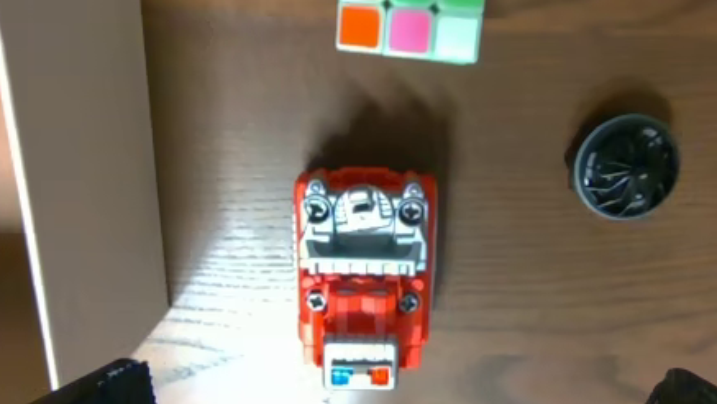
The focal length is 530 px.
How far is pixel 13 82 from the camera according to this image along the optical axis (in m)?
0.18

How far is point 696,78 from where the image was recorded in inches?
10.13

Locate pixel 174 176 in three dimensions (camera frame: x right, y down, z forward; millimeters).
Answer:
(-95, -13, 285)

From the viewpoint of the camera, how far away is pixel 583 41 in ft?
0.84

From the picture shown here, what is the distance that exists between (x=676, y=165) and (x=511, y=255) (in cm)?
9.4

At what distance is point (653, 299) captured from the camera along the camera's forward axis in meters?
0.29

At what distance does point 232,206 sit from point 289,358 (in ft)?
0.31

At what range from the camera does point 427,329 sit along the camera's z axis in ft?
0.79

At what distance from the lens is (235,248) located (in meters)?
0.29

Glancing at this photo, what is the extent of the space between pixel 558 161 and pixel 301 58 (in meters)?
0.14

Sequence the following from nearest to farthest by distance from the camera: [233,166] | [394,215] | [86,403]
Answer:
1. [86,403]
2. [394,215]
3. [233,166]

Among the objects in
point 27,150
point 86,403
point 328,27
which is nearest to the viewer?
point 86,403

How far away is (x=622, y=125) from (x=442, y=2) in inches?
4.34

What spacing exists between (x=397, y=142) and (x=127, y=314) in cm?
15.5

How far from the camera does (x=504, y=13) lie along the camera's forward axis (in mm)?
255

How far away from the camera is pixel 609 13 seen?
252 millimetres

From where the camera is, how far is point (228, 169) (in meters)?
0.28

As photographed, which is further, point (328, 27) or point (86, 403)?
point (328, 27)

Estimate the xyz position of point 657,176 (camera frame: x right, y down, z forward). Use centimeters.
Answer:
(14.5, -1.2, 24.8)

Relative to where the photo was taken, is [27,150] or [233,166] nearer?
[27,150]

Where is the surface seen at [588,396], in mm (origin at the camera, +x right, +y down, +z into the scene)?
(139, 118, 310)

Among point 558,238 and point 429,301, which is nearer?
point 429,301

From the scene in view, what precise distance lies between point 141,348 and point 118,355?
2.68 inches
